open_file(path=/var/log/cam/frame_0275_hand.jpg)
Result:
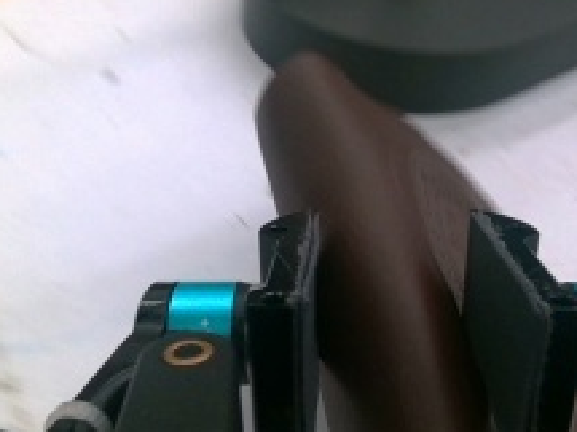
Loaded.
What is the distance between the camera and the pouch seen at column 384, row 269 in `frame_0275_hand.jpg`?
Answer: 102 mm
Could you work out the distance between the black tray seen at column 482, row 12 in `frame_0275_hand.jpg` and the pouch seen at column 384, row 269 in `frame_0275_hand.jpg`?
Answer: 258 mm
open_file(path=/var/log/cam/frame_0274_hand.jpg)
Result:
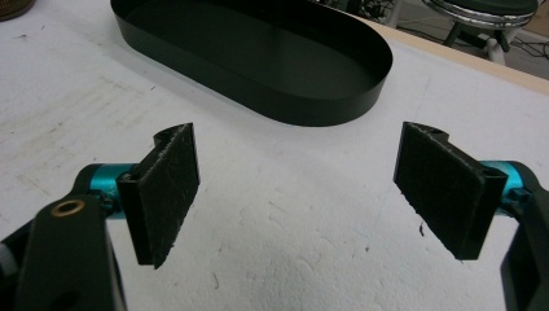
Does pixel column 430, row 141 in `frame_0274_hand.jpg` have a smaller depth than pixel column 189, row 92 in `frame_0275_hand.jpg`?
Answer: yes
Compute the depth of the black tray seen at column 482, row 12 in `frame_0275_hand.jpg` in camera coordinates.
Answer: 313 mm
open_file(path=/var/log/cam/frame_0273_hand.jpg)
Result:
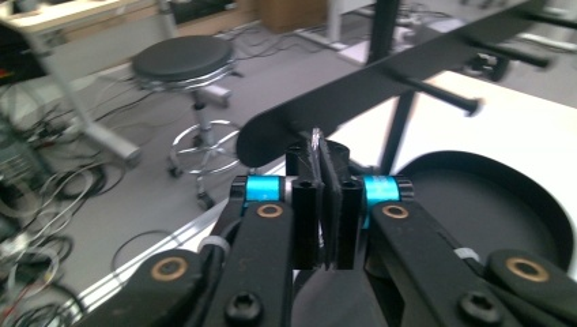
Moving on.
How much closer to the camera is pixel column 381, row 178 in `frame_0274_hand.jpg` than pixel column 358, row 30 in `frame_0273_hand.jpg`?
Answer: 2095 mm
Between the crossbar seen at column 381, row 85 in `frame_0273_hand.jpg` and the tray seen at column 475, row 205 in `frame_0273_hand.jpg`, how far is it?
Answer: 240 mm
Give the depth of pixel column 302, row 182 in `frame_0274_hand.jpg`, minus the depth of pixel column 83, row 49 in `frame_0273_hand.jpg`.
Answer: -1076 mm
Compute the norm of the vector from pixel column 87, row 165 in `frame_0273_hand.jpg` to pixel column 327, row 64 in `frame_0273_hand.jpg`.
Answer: 1462 mm
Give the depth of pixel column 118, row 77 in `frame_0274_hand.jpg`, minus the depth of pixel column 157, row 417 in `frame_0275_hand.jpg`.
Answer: 190 mm
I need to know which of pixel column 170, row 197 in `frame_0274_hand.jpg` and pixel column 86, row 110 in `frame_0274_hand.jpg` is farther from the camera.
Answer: pixel column 86, row 110 in `frame_0274_hand.jpg`
